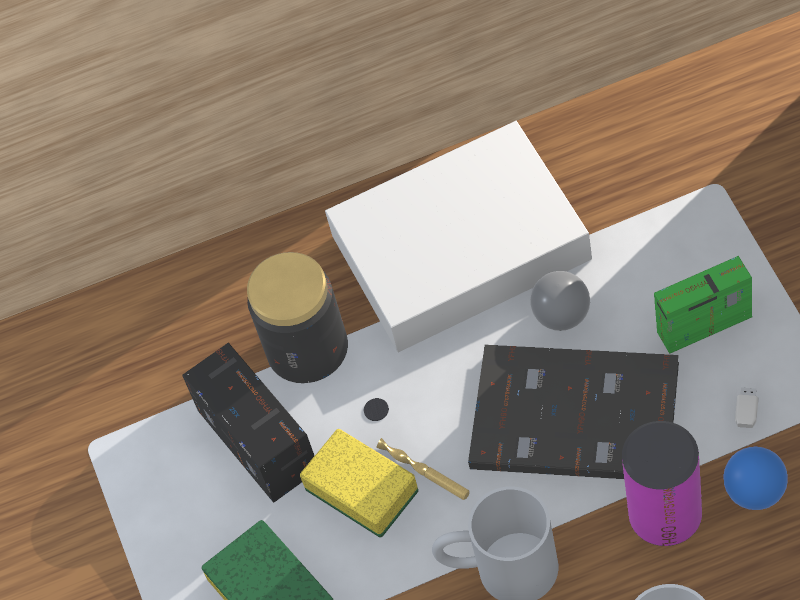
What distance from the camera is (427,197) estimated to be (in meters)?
2.22

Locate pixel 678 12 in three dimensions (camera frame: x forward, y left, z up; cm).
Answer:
(252.2, -30.9, 31.9)

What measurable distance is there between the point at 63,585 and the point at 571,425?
0.49m

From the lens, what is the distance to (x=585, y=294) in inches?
84.37

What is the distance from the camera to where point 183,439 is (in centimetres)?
216.9

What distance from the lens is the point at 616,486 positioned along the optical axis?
81.89 inches

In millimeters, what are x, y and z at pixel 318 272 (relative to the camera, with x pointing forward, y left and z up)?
(2102, 75, 25)

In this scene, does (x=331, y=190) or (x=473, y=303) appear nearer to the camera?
(x=473, y=303)

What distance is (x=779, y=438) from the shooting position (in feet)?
6.84

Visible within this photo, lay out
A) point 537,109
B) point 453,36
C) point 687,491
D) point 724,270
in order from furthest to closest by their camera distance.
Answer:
point 537,109
point 453,36
point 724,270
point 687,491

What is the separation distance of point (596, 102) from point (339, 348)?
0.39 m

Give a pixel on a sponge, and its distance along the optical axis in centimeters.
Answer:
(359, 482), 208.3 centimeters

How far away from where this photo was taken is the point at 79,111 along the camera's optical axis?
2298 mm

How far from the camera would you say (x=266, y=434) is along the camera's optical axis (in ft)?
6.81

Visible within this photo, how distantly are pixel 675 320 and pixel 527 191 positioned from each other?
0.687 feet

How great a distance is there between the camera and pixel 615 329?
2167 mm

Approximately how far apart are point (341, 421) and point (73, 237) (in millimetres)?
462
